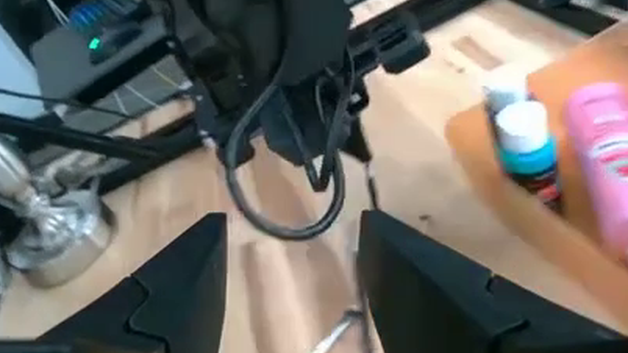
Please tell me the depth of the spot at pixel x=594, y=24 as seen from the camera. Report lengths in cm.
52.9 cm

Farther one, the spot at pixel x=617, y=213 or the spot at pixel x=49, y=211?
The spot at pixel x=49, y=211

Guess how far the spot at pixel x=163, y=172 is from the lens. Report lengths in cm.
66.3 cm

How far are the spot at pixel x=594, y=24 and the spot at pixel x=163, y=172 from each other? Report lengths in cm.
52.0 cm

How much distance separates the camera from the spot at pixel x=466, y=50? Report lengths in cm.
59.9 cm

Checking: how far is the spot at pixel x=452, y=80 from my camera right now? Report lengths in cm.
56.7 cm

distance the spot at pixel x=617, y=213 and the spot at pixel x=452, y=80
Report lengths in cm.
27.3 cm

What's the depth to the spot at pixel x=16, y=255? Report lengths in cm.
57.5 cm

